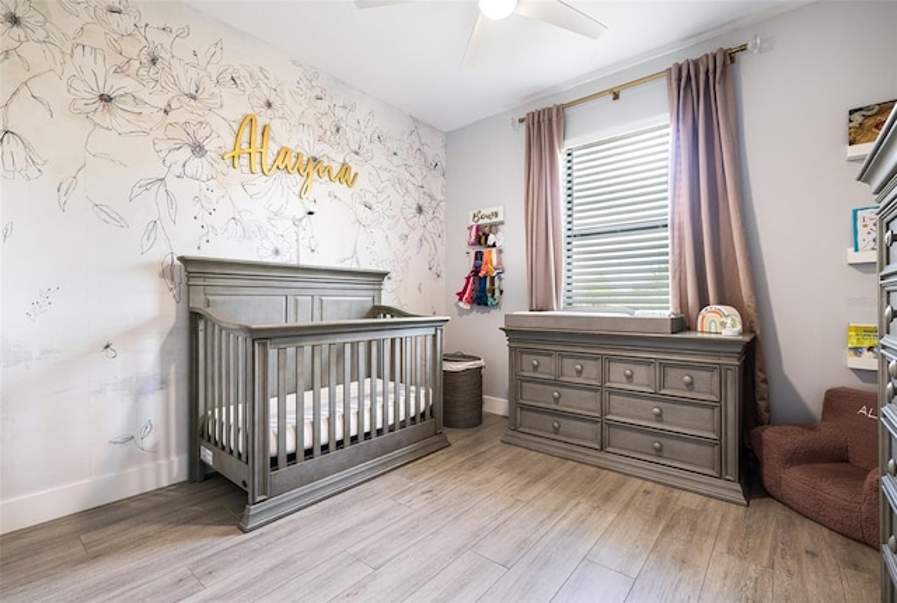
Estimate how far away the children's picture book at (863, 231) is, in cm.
191.8
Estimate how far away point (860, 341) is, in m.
1.936
